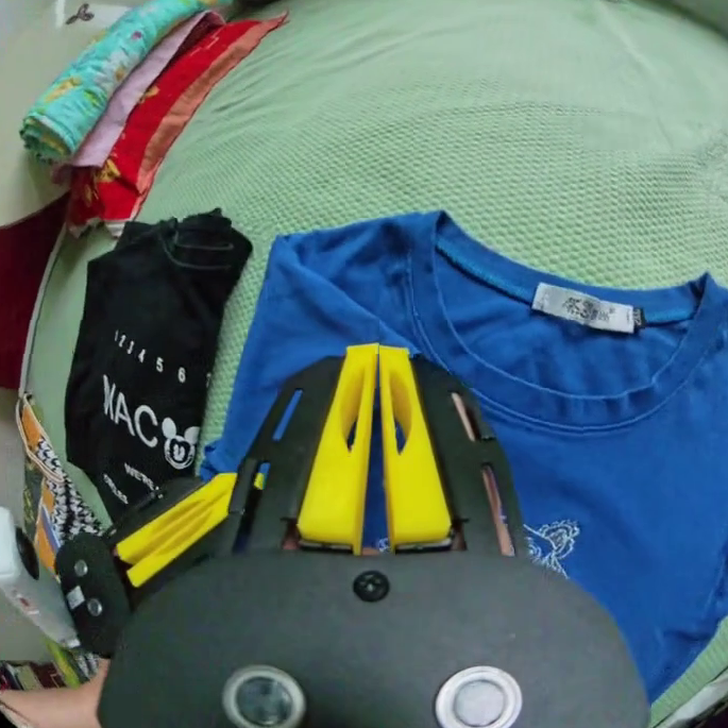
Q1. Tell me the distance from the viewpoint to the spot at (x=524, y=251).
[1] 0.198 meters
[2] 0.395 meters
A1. 1

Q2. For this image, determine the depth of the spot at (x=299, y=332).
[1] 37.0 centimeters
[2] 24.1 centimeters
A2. 2

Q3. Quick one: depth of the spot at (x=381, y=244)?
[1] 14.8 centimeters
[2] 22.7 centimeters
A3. 2

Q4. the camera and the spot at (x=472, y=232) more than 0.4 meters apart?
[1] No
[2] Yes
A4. 1

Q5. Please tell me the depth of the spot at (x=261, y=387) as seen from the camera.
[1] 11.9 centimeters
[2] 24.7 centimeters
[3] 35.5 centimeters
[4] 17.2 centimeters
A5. 2

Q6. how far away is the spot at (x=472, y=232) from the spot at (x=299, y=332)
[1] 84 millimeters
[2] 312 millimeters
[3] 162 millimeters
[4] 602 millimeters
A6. 3

